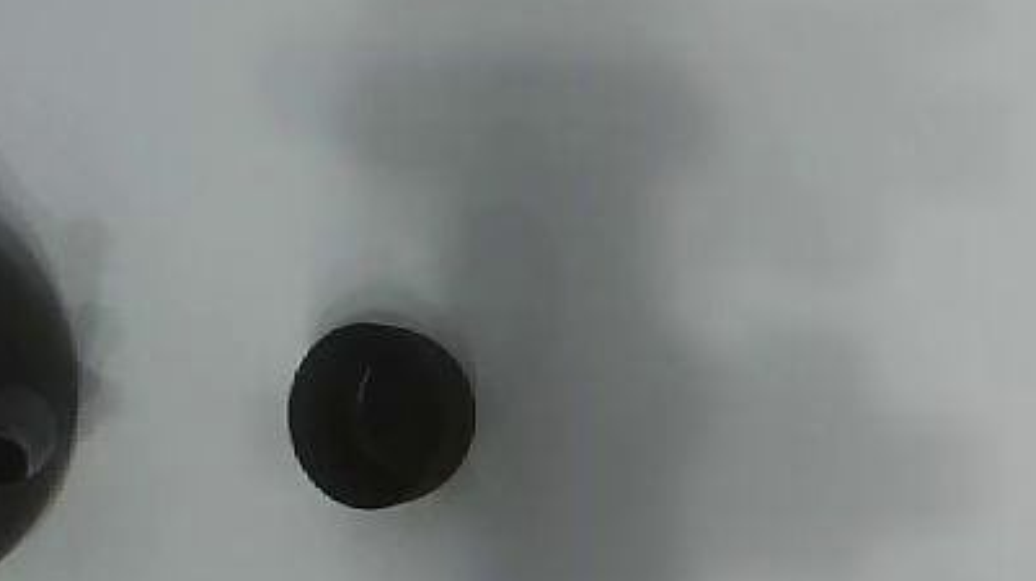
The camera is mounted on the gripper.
In the real world, how wide is the teacup at (381, 417)? (in cm) Round it. 4 centimeters
depth from camera for the teacup at (381, 417)
(in cm) Round it. 31 centimeters
